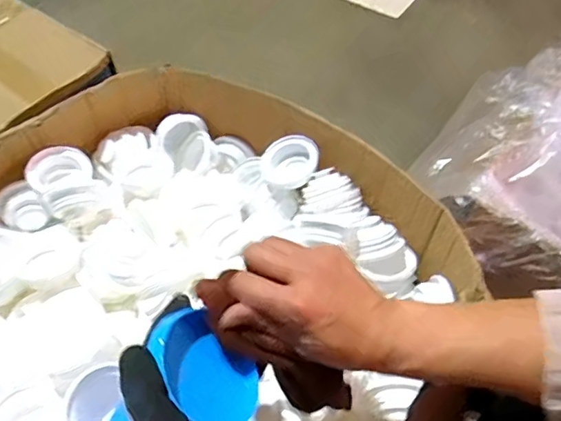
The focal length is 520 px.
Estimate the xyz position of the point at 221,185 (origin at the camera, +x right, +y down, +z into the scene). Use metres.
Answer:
(-0.075, -0.031, 0.665)

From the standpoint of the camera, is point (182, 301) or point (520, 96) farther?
point (520, 96)

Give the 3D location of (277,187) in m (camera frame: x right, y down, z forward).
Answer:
(-0.005, -0.030, 0.678)

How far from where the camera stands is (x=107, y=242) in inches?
23.55

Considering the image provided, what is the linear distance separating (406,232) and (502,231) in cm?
10.4

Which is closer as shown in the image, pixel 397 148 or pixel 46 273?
pixel 46 273

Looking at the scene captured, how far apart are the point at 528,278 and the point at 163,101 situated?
49.9 centimetres

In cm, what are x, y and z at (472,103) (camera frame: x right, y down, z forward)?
(26.9, -15.0, 72.7)

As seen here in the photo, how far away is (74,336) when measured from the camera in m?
0.542

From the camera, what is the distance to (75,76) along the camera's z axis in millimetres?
735

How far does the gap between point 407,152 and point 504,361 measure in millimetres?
1013

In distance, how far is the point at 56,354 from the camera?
1.733 feet

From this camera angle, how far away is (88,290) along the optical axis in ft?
1.853

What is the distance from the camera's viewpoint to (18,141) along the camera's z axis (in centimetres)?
62.5

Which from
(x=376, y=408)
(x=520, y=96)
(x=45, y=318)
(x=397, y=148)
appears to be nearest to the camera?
(x=376, y=408)

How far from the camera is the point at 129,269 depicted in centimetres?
55.2

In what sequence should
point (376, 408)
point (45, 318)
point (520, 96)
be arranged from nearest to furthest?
point (376, 408) → point (45, 318) → point (520, 96)

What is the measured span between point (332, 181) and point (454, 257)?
0.172m

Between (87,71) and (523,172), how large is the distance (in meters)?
0.597

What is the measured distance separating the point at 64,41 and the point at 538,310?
2.403 feet

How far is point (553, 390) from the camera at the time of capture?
0.333 m

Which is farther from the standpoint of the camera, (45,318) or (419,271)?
(419,271)

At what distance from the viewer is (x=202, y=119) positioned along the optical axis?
71.9 cm
